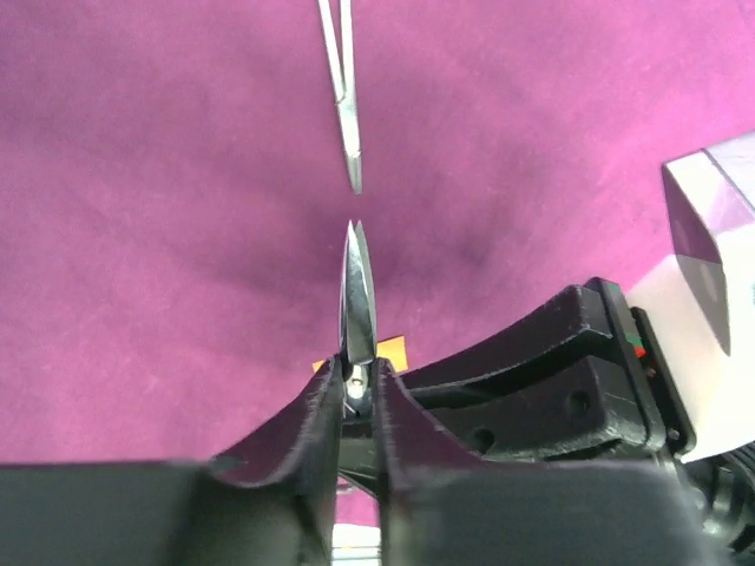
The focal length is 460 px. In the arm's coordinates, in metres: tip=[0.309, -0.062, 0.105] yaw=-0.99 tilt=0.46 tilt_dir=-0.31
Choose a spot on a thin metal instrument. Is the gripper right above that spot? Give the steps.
Thin metal instrument: at (358, 333)
Going straight down, the gripper lands at: (359, 362)
Gap right in the picture ~ -0.001 m
Gap up in the picture ~ 0.015 m
Picture right, in the arm's axes = (cos(yaw), sin(yaw)) = (cos(-0.99), sin(-0.99)) = (0.549, -0.836)
Picture up, in the arm's axes = (-sin(yaw), cos(yaw)) = (0.836, 0.549)
Move = gap right * picture right + gap up * picture up = -0.001 * (0.549, -0.836) + 0.015 * (0.836, 0.549) = (0.012, 0.009) m
New position = tip + move = (0.309, -0.062) + (0.012, 0.009) = (0.321, -0.053) m
Length of the move = sqrt(0.012**2 + 0.009**2) = 0.015 m
Lined up (within 0.02 m)? 0.015 < 0.02, so yes
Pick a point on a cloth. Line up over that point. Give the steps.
Cloth: at (177, 201)
Going straight down, the gripper lands at: (359, 362)
Gap right in the picture ~ -0.047 m
Gap up in the picture ~ 0.029 m
Picture right, in the arm's axes = (cos(yaw), sin(yaw)) = (cos(-0.99), sin(-0.99)) = (0.549, -0.836)
Picture up, in the arm's axes = (-sin(yaw), cos(yaw)) = (0.836, 0.549)
Move = gap right * picture right + gap up * picture up = -0.047 * (0.549, -0.836) + 0.029 * (0.836, 0.549) = (-0.002, 0.055) m
New position = tip + move = (0.309, -0.062) + (-0.002, 0.055) = (0.307, -0.007) m
Length of the move = sqrt((-0.002)**2 + 0.055**2) = 0.055 m
Lined up before the move (within 0.02 m)? 0.055 >= 0.02, so no
